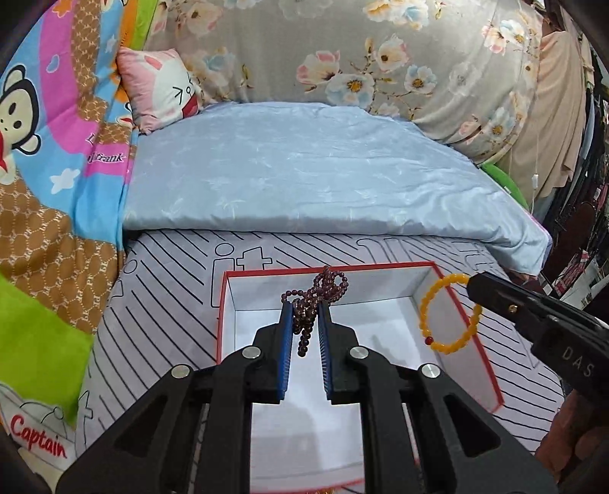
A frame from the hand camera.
What's the distance from my viewpoint to the surface at (x=415, y=322)? Give it in inches. Number only.
10.0
Please compare the surface at (x=468, y=154) and the surface at (x=301, y=420) and say which is nearer to the camera.
surface at (x=301, y=420)
Distance of the surface at (x=316, y=411) from the lens? Give it in inches. Number only.
6.8
In the actual world, the surface at (x=228, y=258) is how far from the surface at (x=201, y=384)? Give it in inches. Number only.
9.6
